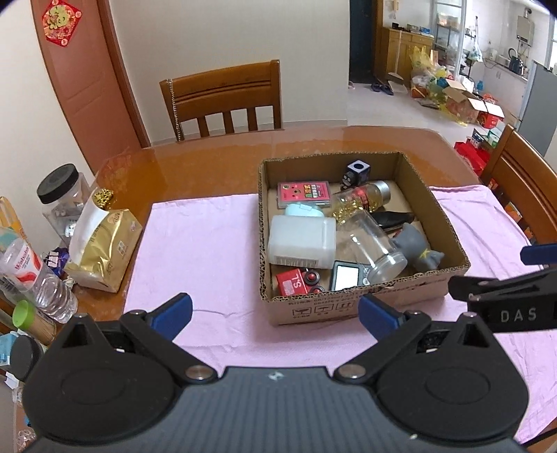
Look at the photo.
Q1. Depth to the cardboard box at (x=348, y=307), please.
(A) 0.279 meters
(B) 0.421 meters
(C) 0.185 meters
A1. (A)

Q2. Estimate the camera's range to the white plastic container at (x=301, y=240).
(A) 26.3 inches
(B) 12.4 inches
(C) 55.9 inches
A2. (B)

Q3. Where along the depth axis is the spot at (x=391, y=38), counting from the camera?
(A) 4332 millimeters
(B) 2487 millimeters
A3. (B)

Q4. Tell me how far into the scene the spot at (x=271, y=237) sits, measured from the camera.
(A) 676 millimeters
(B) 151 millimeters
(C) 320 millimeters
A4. (C)

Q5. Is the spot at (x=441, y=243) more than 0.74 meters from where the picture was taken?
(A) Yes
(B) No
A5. (B)

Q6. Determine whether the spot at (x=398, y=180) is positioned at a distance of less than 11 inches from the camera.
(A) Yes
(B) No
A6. (B)

